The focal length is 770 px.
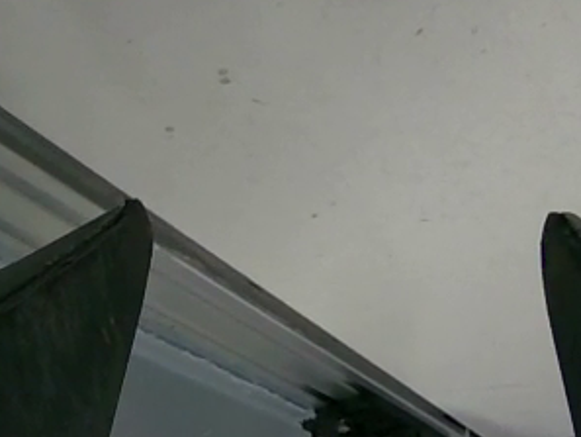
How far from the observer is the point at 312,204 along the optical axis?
0.410m

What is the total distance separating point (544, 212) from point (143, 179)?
9.13 inches

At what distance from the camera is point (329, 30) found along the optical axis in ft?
1.002

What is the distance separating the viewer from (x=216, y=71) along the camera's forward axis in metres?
0.319

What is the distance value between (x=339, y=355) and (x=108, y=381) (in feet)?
1.494

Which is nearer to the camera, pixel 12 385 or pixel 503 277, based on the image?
pixel 12 385

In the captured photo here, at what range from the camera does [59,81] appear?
315mm

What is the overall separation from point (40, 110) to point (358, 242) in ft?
0.645

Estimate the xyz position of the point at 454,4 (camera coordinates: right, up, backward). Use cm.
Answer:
(6.7, 8.7, -30.0)

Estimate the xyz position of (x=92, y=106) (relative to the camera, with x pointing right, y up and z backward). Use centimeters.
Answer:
(-8.3, 4.8, -33.0)

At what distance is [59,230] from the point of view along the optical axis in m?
0.401

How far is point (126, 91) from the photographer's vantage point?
1.061 ft

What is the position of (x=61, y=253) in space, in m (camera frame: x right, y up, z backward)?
(-0.034, -0.005, -0.121)

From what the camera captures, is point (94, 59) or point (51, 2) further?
point (94, 59)

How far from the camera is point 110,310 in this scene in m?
0.135

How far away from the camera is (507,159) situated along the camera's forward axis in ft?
1.294

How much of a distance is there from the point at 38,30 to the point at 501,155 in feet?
0.758

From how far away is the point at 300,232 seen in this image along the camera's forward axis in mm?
431

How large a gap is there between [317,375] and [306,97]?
0.314 metres

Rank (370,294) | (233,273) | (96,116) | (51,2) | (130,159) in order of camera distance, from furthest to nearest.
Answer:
1. (370,294)
2. (233,273)
3. (130,159)
4. (96,116)
5. (51,2)

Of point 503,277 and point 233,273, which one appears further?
point 503,277

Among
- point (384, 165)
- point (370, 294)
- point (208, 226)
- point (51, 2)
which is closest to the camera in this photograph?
point (51, 2)

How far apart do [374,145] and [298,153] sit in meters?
0.037
